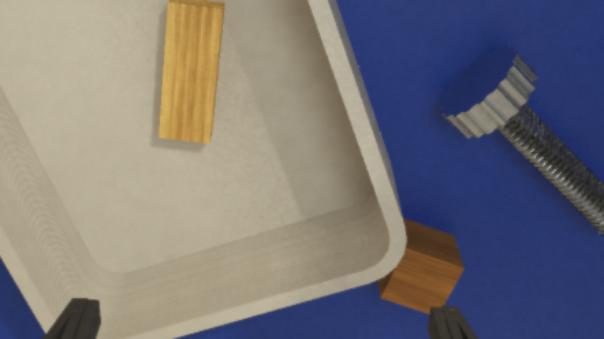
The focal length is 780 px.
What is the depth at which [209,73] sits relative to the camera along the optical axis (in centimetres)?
39.8

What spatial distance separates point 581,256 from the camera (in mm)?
464

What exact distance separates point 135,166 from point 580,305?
27.7cm

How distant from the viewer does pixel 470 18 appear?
1.319 feet

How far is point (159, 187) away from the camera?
44.3 cm

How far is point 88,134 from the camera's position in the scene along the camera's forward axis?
0.429 metres

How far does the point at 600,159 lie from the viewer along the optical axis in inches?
17.19

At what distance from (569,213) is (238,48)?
211mm

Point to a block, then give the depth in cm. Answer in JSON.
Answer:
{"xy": [190, 69], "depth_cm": 39.7}

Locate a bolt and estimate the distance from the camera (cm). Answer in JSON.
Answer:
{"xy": [499, 103], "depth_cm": 37.3}

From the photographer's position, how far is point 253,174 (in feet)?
1.440

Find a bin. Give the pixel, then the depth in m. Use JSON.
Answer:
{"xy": [78, 89], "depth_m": 0.417}

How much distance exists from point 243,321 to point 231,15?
19.4 centimetres

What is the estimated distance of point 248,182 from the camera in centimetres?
44.1

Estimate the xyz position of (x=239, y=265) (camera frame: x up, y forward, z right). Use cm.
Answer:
(-5.3, 43.0, -3.4)

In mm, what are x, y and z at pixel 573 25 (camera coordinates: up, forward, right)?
(74, 403, 139)

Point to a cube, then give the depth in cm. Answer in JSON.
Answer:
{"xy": [424, 269], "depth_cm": 42.8}

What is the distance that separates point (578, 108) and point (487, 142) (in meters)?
0.051
